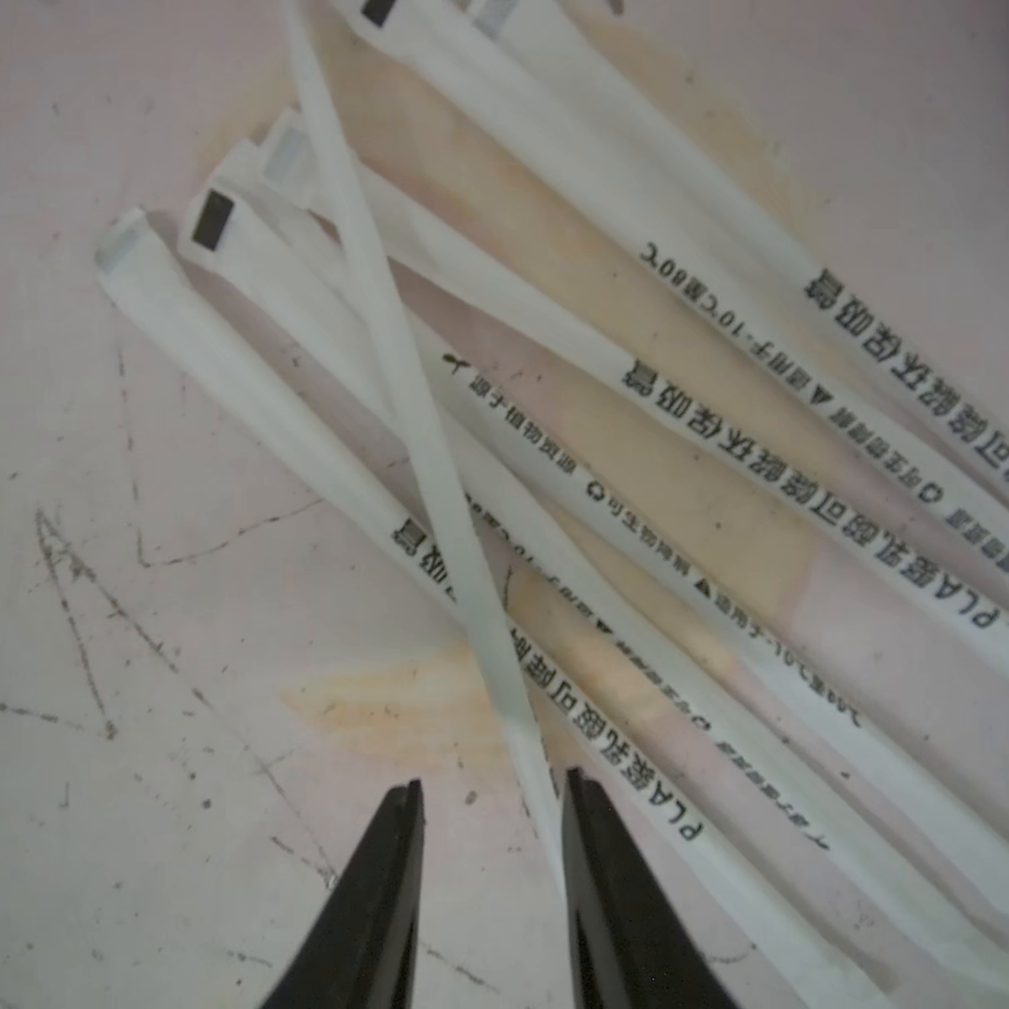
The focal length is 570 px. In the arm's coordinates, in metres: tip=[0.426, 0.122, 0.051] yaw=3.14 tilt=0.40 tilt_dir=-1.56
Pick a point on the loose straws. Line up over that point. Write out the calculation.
Loose straws: at (667, 401)
Spot straight below the gripper: (489, 727)
Offset right in the image ≈ 0.037 m
Offset up in the image ≈ 0.068 m
Image right, in the arm's axes = (cos(yaw), sin(yaw)) = (cos(3.14), sin(3.14)) = (-1.000, 0.002)
Image up, in the arm's axes = (-sin(yaw), cos(yaw)) = (-0.002, -1.000)
Move = offset right × image right + offset up × image up = 0.037 × (-1.000, 0.002) + 0.068 × (-0.002, -1.000) = (-0.037, -0.068) m
New position = tip + move = (0.426, 0.122) + (-0.037, -0.068) = (0.389, 0.054) m
Length of the move = √((-0.037)² + (-0.068)²) = 0.077 m
Lined up to begin with (within 0.02 m)? 0.077 ≥ 0.02, so no
